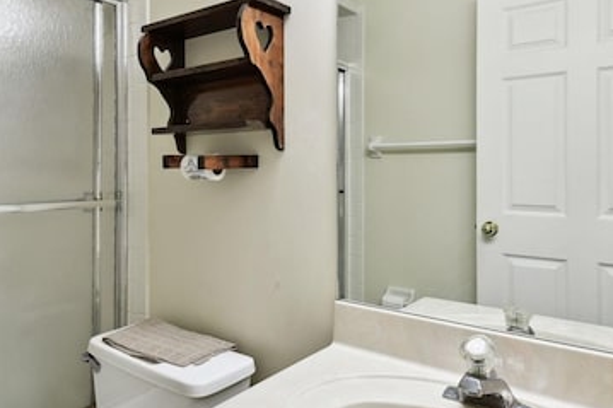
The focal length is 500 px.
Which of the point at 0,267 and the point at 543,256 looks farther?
the point at 0,267

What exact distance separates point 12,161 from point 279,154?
78cm

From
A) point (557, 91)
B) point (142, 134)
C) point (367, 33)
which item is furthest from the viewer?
point (142, 134)

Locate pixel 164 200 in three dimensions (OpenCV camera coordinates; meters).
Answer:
(-0.43, -0.01, 1.48)

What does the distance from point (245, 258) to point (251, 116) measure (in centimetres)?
37

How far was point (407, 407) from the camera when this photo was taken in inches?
35.1

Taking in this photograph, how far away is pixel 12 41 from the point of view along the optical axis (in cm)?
132

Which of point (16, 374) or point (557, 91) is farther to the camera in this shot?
point (16, 374)

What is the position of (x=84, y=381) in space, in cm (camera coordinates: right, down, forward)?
(-70, 55, 158)

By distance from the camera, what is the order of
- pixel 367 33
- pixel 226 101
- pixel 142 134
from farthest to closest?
pixel 142 134 → pixel 226 101 → pixel 367 33

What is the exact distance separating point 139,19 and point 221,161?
2.16ft

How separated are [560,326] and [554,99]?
1.29 ft

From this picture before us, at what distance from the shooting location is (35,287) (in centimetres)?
144

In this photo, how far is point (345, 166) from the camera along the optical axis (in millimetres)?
1144

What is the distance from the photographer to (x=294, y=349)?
1246 millimetres

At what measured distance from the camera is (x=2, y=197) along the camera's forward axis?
134 cm

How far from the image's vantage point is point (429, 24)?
1017mm

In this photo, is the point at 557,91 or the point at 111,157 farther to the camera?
the point at 111,157

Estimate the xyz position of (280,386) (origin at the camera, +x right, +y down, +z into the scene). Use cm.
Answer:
(-5, 32, 92)

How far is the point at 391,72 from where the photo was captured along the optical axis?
1.07m

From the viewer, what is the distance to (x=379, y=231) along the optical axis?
3.68 ft

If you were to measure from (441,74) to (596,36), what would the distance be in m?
0.27

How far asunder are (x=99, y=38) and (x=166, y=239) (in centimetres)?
68
